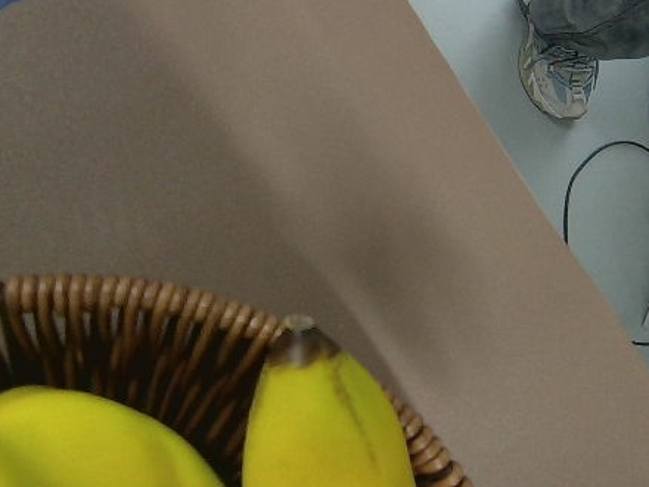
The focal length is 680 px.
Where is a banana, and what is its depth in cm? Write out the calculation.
Pixel: (323, 441)
Edges: (251, 408), (393, 408)
Span in the image = 393 - 251 = 142 px
Real span ≈ 2.9 cm
Distance = focal length × real span / span in the image = 680 × 2.9 / 142 = 13.9 cm
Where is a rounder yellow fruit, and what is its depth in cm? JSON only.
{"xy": [34, 443], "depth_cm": 12.6}
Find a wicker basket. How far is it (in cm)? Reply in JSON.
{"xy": [170, 350], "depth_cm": 17.1}
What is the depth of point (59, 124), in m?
0.195
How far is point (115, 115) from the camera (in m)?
0.199
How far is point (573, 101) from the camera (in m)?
1.170
